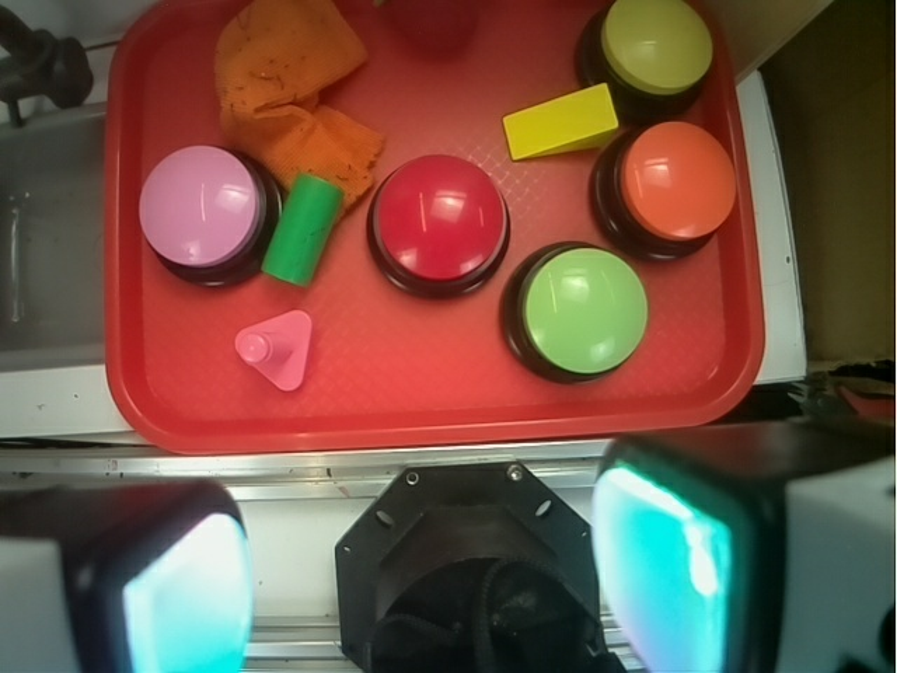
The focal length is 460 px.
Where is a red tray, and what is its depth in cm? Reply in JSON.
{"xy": [422, 398], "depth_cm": 29.4}
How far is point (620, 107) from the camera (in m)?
0.293
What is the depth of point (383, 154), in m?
0.300
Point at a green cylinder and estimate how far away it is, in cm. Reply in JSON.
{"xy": [303, 227], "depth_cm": 26.4}
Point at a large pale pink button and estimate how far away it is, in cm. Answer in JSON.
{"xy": [205, 211], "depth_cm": 26.0}
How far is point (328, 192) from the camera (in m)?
0.267
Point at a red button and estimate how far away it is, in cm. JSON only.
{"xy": [439, 222], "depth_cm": 26.3}
